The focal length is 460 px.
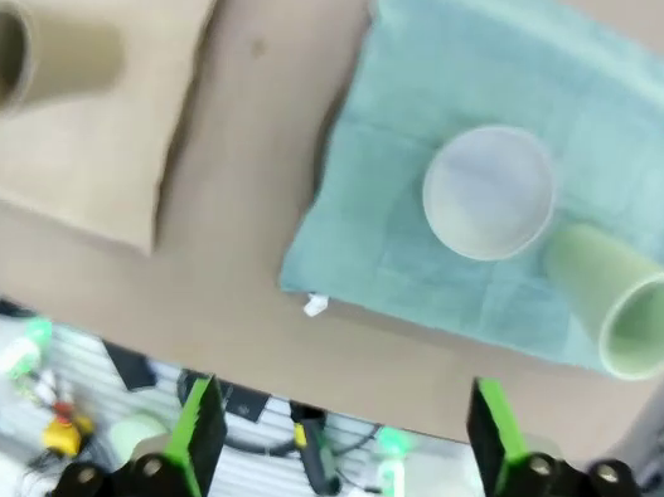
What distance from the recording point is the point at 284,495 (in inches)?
30.16

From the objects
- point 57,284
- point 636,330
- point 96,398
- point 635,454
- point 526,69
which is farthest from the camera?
point 635,454

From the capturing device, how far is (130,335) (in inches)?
19.54

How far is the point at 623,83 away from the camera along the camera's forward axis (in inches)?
13.56

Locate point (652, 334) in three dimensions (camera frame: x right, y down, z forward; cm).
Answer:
(26.3, 6.7, 30.4)

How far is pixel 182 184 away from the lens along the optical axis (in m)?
0.433

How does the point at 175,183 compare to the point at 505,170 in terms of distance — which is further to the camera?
the point at 175,183

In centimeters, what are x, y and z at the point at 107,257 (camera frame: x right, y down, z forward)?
(-24.9, 0.7, 46.5)

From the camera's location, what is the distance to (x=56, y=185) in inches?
16.90

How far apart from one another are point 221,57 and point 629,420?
26.08 inches

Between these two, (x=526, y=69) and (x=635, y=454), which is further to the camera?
(x=635, y=454)

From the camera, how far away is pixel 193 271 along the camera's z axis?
464mm

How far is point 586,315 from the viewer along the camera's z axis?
310 mm

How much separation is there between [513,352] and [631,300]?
162 mm

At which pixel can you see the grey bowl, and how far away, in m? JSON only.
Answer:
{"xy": [488, 191], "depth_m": 0.402}

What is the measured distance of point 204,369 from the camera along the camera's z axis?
505 millimetres

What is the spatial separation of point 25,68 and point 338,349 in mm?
425

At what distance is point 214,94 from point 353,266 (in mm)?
209
